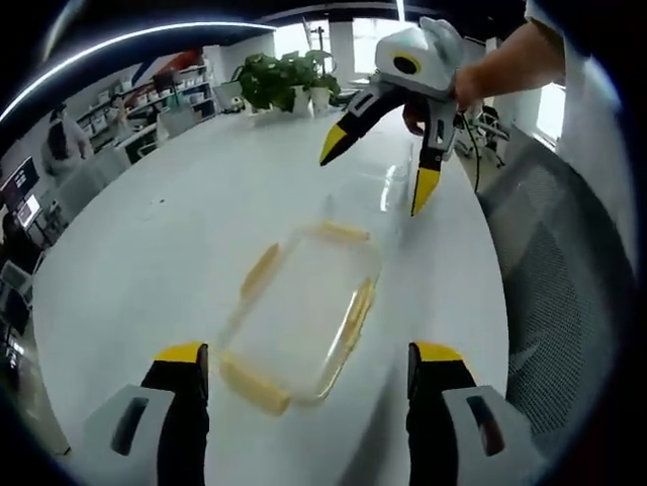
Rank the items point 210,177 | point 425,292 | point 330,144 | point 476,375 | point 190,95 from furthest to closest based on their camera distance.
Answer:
point 190,95
point 210,177
point 330,144
point 425,292
point 476,375

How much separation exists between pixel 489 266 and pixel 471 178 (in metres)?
2.231

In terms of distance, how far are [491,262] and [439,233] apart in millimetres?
86

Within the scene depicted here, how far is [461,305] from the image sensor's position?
0.590ft

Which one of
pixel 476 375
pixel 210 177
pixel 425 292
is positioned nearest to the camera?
pixel 476 375

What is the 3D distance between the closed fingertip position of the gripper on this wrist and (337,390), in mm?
69

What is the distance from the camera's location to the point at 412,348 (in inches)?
4.07

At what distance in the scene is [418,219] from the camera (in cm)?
27.1

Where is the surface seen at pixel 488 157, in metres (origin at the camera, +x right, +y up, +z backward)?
(2.538, 1.318, -2.226)

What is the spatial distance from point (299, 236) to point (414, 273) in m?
0.141

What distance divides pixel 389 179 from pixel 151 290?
0.407 m

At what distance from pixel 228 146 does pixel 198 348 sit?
1.966ft

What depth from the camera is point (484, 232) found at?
24.7 cm

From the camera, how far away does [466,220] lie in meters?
0.266

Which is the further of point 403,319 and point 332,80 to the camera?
point 332,80

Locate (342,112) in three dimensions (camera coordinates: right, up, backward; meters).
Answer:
(0.091, 0.513, -0.710)

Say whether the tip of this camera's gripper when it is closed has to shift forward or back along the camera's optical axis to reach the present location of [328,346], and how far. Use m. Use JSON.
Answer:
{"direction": "forward", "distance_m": 0.045}

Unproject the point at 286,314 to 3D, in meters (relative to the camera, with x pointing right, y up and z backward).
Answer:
(-0.030, -0.064, -0.192)

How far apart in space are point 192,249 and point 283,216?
137 millimetres

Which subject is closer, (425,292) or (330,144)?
(425,292)

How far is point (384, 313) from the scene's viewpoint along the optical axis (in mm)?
187

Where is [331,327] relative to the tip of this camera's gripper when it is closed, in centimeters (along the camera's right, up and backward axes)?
(1.4, -2.2, -5.7)

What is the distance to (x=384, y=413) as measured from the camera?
0.407ft

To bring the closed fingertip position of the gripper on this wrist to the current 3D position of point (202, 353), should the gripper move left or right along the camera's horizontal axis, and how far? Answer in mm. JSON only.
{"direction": "left", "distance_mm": 58}

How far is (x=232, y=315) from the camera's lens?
0.193 meters

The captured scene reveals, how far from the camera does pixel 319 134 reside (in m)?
0.530

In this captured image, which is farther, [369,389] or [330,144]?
[330,144]
